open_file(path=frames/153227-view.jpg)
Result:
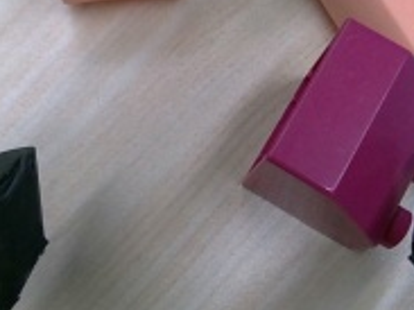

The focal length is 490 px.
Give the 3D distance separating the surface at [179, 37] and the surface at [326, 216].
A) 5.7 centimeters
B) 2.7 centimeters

A)

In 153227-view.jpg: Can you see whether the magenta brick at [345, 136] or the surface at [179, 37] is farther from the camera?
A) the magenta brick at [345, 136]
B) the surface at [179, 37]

B)

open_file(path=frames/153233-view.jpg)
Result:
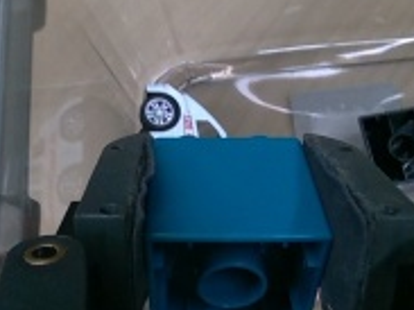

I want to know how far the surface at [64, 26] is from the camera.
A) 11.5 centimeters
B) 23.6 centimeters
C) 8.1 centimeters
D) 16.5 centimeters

D)

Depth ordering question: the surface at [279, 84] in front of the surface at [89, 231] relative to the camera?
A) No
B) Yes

A)

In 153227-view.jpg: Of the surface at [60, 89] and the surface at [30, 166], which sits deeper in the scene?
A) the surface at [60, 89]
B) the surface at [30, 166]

A)

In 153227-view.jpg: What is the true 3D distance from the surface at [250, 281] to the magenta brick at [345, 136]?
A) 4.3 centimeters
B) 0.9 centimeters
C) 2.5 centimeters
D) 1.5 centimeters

A)

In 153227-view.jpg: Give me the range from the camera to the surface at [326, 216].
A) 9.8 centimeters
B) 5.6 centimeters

A)

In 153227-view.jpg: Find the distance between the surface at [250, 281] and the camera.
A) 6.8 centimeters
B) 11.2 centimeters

B)

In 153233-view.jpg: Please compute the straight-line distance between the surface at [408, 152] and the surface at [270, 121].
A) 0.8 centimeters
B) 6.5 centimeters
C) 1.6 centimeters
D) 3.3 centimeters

B)

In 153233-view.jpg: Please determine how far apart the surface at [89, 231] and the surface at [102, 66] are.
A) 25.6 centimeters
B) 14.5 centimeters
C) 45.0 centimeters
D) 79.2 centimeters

B)

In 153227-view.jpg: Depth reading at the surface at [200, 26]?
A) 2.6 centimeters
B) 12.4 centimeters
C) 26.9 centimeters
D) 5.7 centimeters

B)

